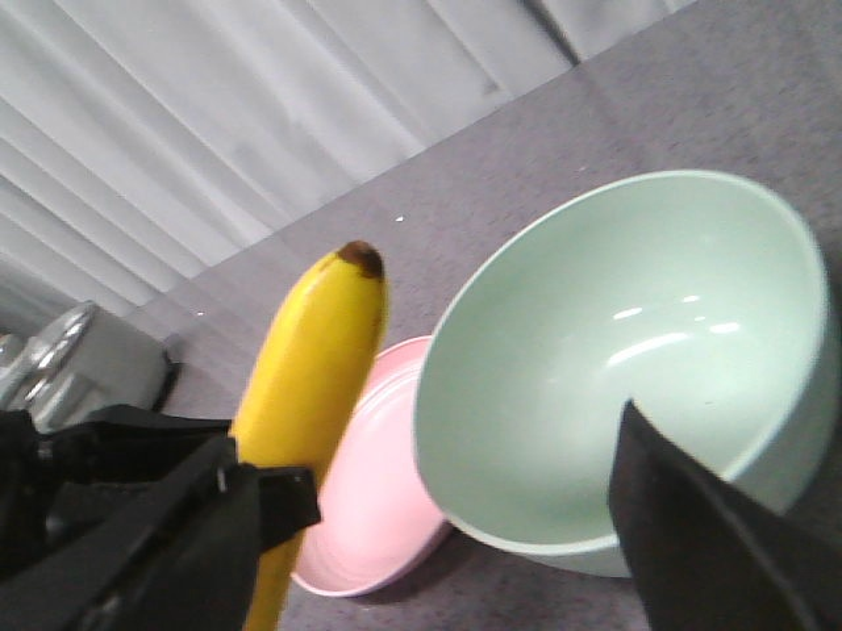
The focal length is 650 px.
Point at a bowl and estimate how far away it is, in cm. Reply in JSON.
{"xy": [667, 289], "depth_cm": 35.8}
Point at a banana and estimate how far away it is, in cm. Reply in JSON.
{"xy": [325, 331], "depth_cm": 21.5}
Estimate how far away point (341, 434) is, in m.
0.241
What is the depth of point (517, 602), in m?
0.340
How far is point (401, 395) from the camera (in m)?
0.514
